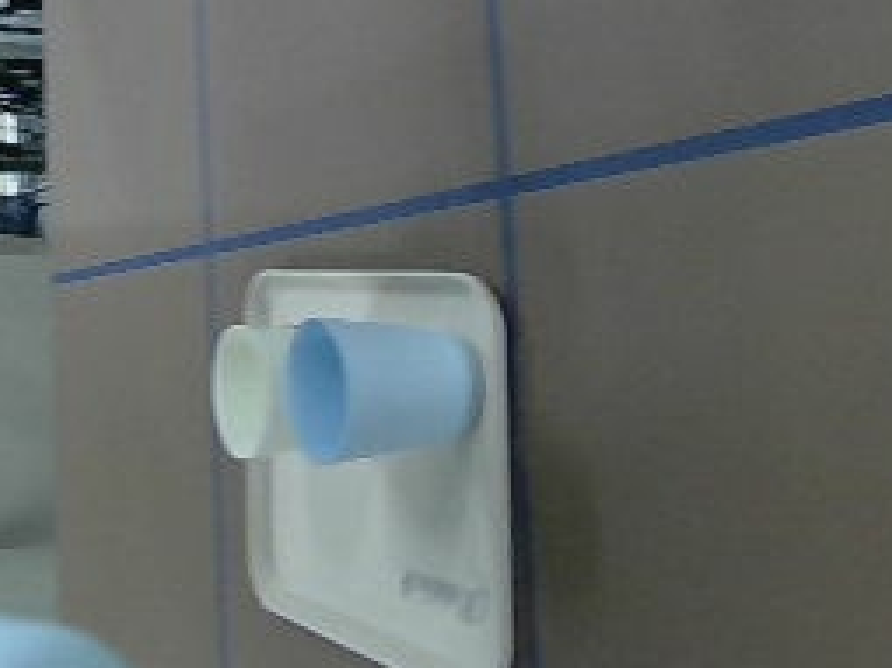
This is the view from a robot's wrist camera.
End to end, the blue cup located at [379, 389] spans about 104 mm.
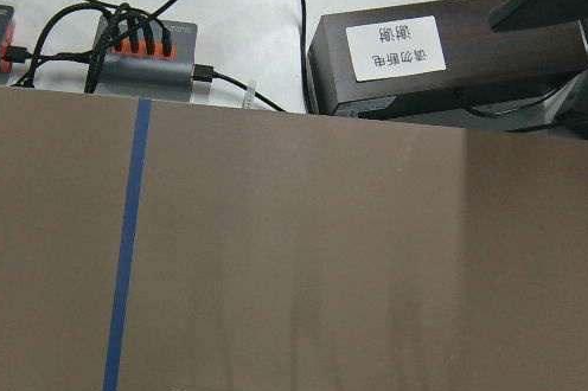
End to end, the white label located at [397, 47] spans about 80 mm.
